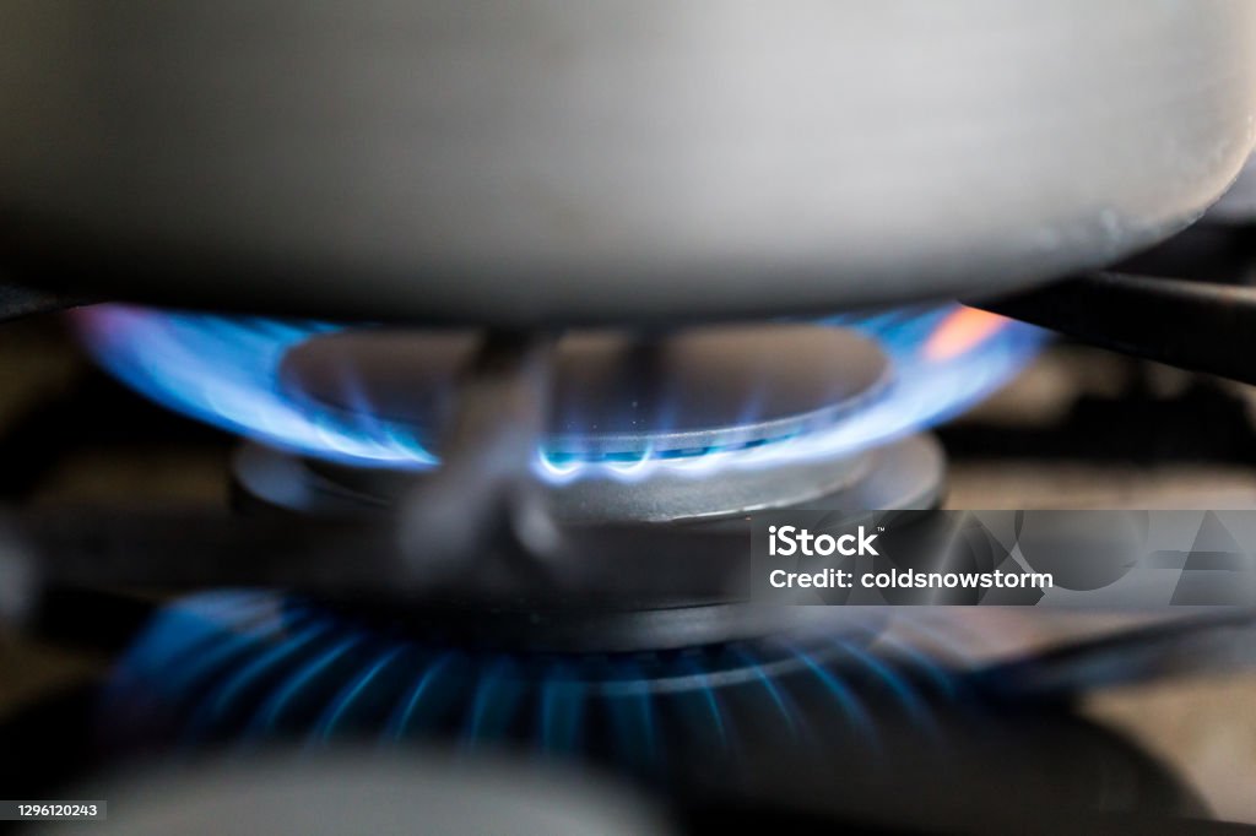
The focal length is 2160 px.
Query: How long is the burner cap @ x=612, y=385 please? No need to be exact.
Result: The real-world length of the burner cap @ x=612, y=385 comes to approximately 3 inches.
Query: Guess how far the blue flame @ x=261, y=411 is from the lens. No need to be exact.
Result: The camera sees the blue flame @ x=261, y=411 at a depth of 10 inches.
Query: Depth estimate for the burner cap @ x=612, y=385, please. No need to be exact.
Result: The photo places the burner cap @ x=612, y=385 at a depth of 10 inches.
